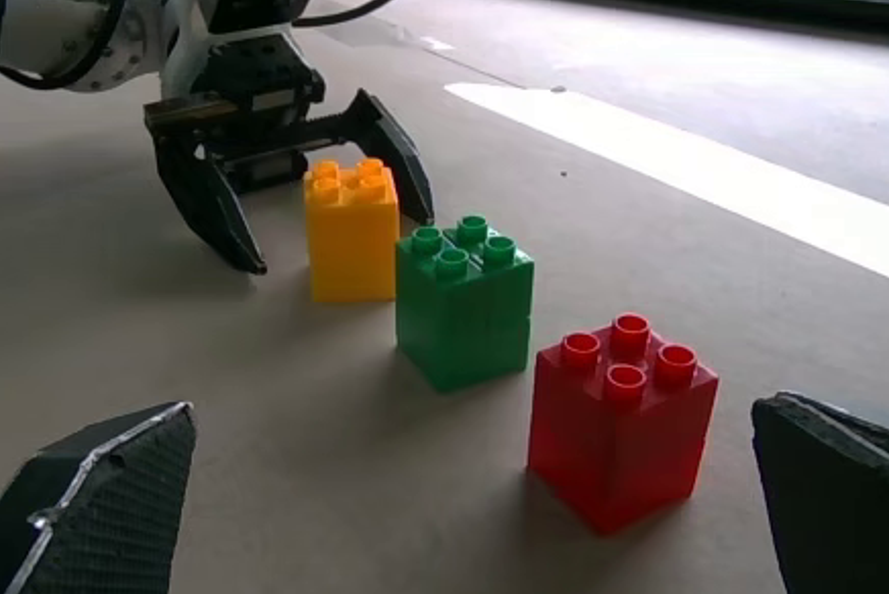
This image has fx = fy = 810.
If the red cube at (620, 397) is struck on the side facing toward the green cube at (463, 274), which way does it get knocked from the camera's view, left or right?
Right.

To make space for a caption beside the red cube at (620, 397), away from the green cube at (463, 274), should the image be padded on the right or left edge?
Right.

